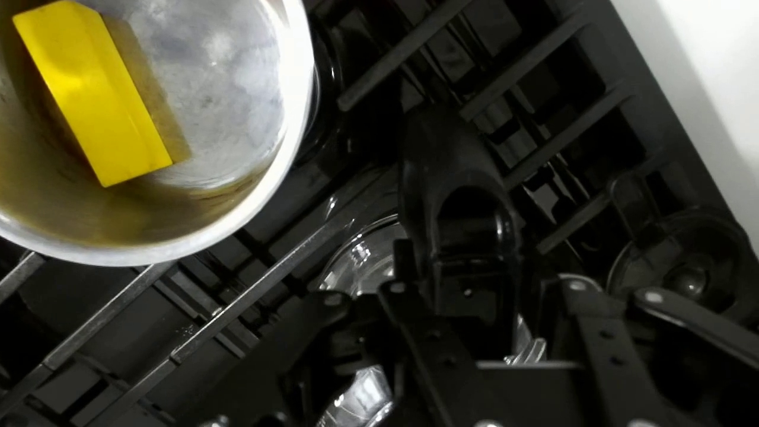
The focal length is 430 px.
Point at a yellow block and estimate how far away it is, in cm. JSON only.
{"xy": [88, 89], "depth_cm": 20.6}
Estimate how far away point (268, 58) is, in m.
0.235
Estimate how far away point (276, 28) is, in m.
0.232
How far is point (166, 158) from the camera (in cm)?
23.3
